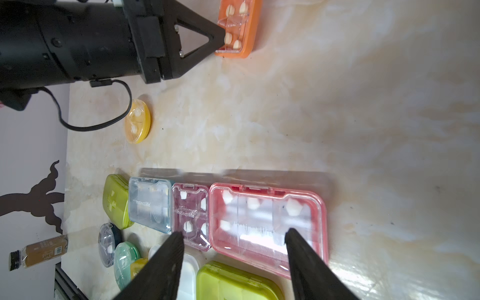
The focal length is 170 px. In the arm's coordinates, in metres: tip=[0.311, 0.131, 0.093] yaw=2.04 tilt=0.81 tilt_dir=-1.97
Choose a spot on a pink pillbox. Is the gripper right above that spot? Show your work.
Pink pillbox: pixel (267, 223)
Where the gripper would land: (279, 215)
Error right in the image ≈ -0.012 m
Error up in the image ≈ -0.008 m
Image right, in the arm's axes = (cos(yaw), sin(yaw)) = (cos(2.04), sin(2.04)) = (-0.452, 0.892)
Image up, in the arm's axes = (-sin(yaw), cos(yaw)) = (-0.892, -0.452)
Move = error right * image right + error up * image up = -0.012 * (-0.452, 0.892) + (-0.008) * (-0.892, -0.452) = (0.013, -0.007) m
Goal = tip + move = (0.311, 0.131) + (0.013, -0.007) = (0.324, 0.124) m
Distance to move = sqrt(0.013^2 + (-0.007)^2) = 0.015 m
Lined up (within 0.02 m)? 0.015 < 0.02, so yes
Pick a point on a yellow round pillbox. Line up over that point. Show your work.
Yellow round pillbox: pixel (137, 122)
Where the gripper would land: (279, 215)
Error right in the image ≈ -0.258 m
Error up in the image ≈ 0.115 m
Image right, in the arm's axes = (cos(yaw), sin(yaw)) = (cos(2.04), sin(2.04)) = (-0.452, 0.892)
Image up, in the arm's axes = (-sin(yaw), cos(yaw)) = (-0.892, -0.452)
Move = error right * image right + error up * image up = -0.258 * (-0.452, 0.892) + 0.115 * (-0.892, -0.452) = (0.014, -0.282) m
Goal = tip + move = (0.311, 0.131) + (0.014, -0.282) = (0.325, -0.151) m
Distance to move = sqrt(0.014^2 + (-0.282)^2) = 0.282 m
Lined up already (within 0.02 m)? 0.282 >= 0.02, so no
